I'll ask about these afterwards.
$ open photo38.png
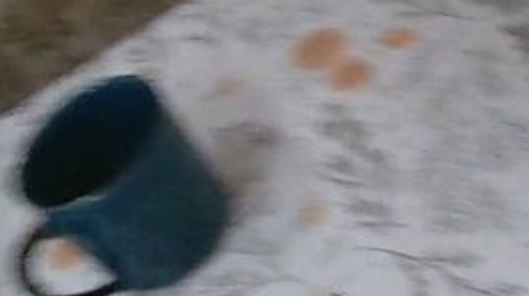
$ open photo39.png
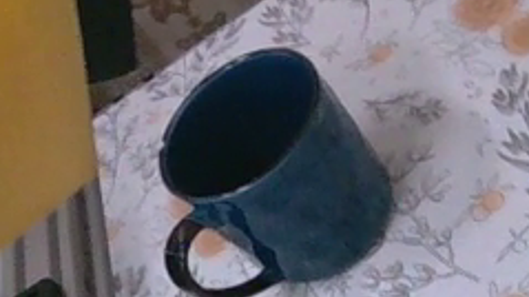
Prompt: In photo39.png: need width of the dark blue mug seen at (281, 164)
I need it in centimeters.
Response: Approximately 10 cm

